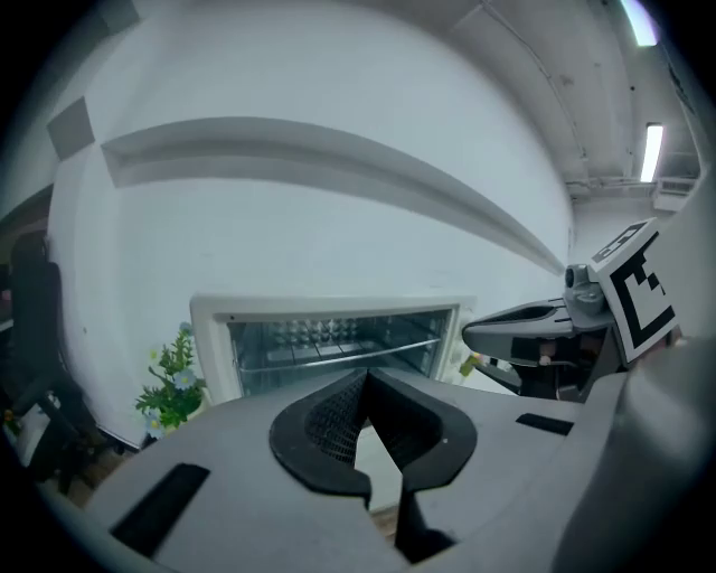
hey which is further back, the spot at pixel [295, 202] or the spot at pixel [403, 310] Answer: spot at pixel [295, 202]
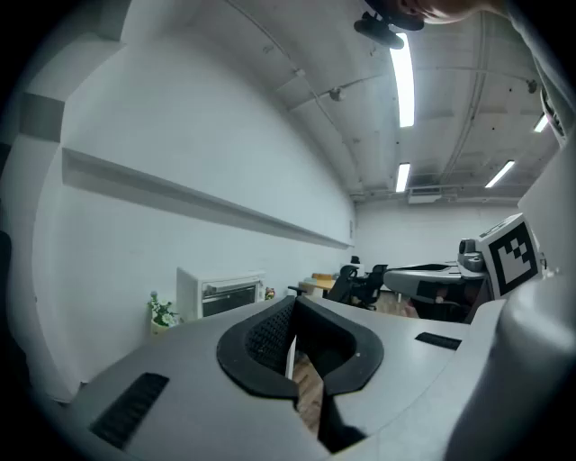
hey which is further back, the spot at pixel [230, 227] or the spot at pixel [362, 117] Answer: spot at pixel [362, 117]
